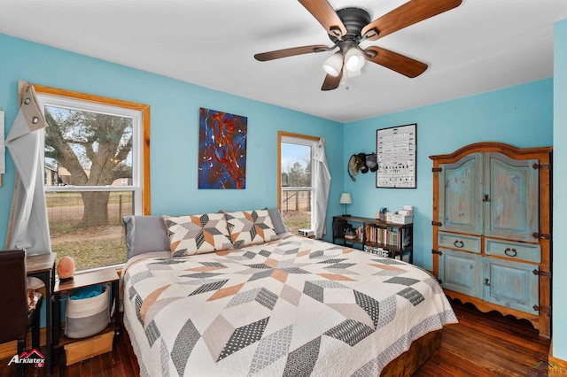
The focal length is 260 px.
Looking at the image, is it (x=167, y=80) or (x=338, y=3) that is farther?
(x=167, y=80)

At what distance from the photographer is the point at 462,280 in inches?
118

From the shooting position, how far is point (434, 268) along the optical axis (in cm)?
327

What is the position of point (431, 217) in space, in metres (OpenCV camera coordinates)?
(1.99, 0.39, 3.55)

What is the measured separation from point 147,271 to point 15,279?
690 mm

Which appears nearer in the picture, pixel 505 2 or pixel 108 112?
pixel 505 2

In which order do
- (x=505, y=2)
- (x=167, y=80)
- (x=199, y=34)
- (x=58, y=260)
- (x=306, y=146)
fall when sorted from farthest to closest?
(x=306, y=146) > (x=167, y=80) > (x=58, y=260) > (x=199, y=34) > (x=505, y=2)

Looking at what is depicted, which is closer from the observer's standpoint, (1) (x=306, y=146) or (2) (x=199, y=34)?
(2) (x=199, y=34)

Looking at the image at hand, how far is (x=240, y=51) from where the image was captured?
2.24 m

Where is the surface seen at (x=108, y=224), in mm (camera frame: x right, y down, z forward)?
(-1716, 352, 2596)

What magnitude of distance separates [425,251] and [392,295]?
2.35 metres

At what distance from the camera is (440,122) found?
3.50 metres

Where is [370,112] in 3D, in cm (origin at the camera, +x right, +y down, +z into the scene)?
(133, -116, 404)

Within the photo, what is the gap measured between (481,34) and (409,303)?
2.00 meters

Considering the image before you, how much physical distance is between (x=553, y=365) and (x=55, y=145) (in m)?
4.25

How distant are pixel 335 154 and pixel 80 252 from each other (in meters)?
3.68

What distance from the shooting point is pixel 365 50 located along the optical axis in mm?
1747

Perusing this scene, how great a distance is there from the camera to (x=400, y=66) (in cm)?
196

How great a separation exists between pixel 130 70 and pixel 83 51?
379mm

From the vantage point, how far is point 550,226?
2.46 metres

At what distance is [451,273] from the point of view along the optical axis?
3.09 metres

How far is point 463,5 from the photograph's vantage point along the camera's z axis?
1646mm

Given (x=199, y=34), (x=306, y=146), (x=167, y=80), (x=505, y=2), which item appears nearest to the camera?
(x=505, y=2)
